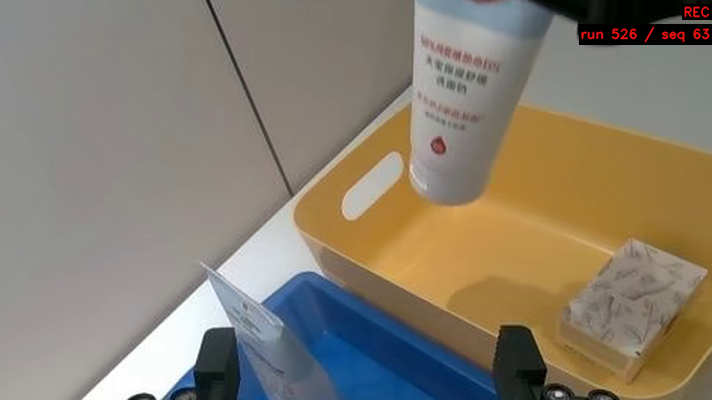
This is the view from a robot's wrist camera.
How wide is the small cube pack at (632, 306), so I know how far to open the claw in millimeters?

62 mm.

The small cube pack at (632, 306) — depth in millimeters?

426 mm.

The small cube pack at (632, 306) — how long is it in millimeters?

99 mm.

